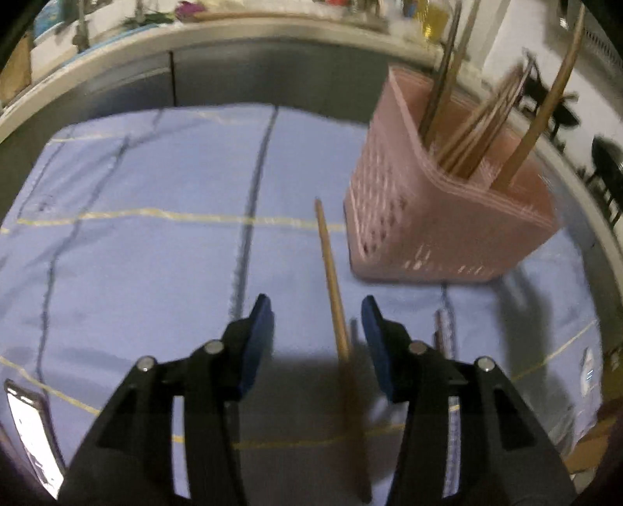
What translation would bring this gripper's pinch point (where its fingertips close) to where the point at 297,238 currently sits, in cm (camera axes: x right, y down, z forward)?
(-1.3, -4.1, 4.7)

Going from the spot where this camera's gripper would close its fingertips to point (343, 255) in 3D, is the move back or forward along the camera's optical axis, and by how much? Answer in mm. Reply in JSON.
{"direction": "forward", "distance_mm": 49}

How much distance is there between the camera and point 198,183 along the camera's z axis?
0.182 m

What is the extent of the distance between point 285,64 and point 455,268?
0.490m

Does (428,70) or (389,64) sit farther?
(428,70)

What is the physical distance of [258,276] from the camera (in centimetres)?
15.5

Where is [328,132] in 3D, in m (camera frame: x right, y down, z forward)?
(0.016, -0.139, 0.268)

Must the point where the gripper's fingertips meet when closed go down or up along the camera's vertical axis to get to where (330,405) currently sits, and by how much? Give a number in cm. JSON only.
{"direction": "down", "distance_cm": 6.2}

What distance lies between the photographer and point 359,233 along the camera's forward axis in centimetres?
16.1

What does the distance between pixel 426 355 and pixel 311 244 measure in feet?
0.395

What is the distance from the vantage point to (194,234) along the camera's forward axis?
0.158 metres

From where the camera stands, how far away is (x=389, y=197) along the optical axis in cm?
11.6

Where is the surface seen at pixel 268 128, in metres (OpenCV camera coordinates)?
(-0.053, -0.134, 0.246)

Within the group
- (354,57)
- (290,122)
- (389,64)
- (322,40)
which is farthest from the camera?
(389,64)

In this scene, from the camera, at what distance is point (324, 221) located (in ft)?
0.628

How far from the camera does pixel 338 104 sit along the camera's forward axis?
0.556 m

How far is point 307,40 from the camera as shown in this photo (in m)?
0.362

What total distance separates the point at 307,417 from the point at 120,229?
0.189 metres

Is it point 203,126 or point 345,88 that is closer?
point 203,126

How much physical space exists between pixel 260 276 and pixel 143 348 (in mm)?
94

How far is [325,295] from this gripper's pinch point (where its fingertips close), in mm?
31

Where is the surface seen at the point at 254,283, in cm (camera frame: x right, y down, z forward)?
(-4.0, 2.4, 15.2)

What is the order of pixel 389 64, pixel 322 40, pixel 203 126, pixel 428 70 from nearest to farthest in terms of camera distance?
pixel 203 126
pixel 322 40
pixel 389 64
pixel 428 70

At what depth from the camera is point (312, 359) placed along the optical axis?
136 mm

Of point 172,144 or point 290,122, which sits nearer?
point 172,144

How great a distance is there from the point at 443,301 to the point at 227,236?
0.586ft

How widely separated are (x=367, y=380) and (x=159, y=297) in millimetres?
145
